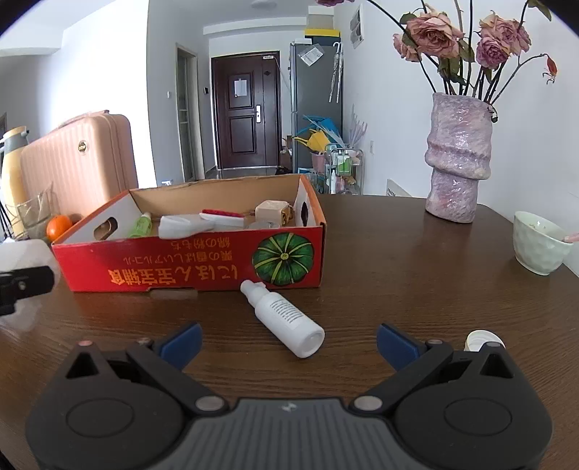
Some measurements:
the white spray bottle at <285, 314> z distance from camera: 20.6 cm.
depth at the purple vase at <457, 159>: 38.0 cm.
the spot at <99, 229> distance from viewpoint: 33.2 cm.
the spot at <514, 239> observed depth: 31.7 cm.
